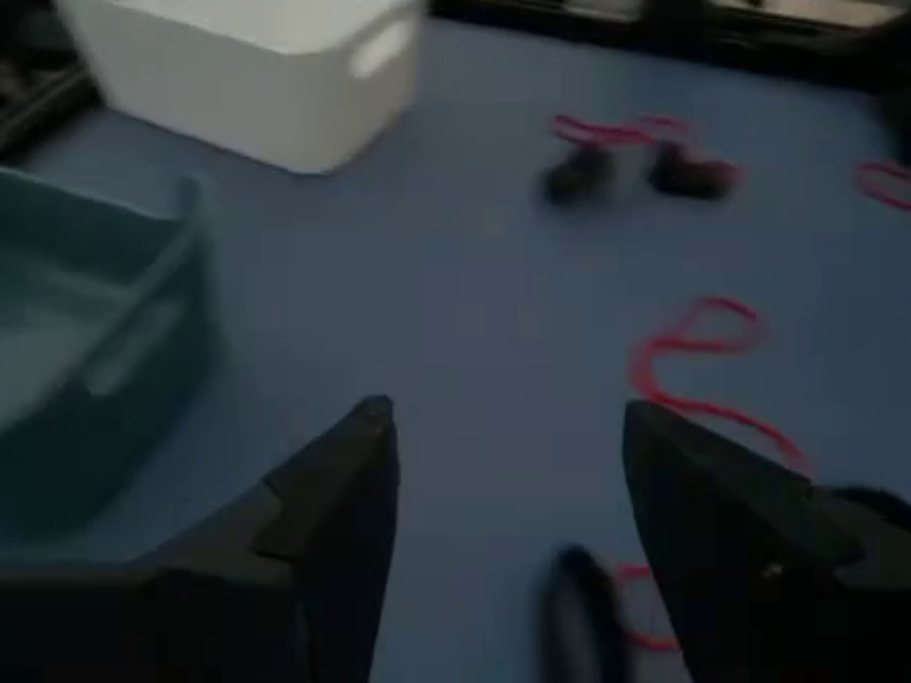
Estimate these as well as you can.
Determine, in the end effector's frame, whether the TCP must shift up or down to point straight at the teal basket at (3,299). In the tool frame, pointing straight at the teal basket at (3,299) requires the gripper to move down.
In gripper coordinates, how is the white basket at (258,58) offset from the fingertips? The gripper should go 11.3 centimetres to the left, 6.5 centimetres up and 26.7 centimetres forward.
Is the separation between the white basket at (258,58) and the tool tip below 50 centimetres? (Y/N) Y.
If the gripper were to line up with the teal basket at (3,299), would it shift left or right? From what I can see, left.
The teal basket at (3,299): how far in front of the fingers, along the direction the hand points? Approx. 20.4 centimetres.
